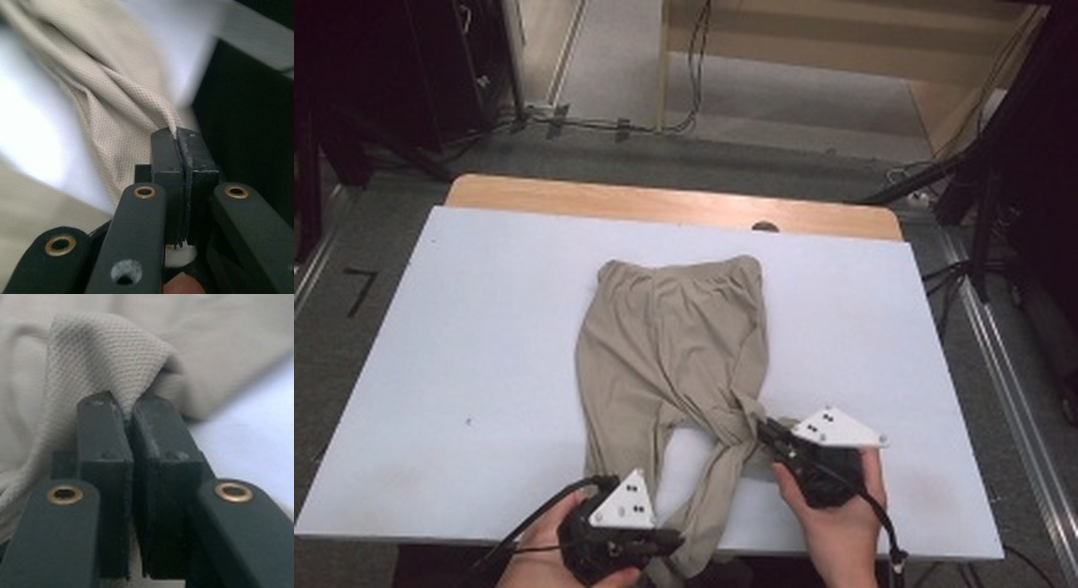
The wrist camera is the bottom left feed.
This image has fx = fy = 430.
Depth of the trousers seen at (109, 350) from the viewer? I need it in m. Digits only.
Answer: 0.114
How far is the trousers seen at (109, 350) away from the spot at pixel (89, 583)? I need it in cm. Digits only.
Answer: 7.3
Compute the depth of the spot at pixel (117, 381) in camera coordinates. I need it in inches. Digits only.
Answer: 4.5
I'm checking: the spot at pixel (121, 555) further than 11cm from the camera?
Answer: no
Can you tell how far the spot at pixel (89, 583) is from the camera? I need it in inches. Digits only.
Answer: 2.2
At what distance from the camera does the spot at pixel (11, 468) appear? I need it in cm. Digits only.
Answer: 14.4
